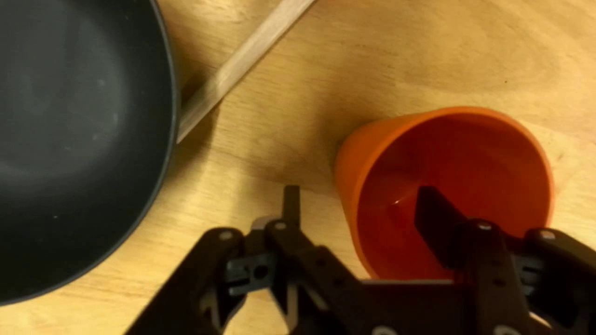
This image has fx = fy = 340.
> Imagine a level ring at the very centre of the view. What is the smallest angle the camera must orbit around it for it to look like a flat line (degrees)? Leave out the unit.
77
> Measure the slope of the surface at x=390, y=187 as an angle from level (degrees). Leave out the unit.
2
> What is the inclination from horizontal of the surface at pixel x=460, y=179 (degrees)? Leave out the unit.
78
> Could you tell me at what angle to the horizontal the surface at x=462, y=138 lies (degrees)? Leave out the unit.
81
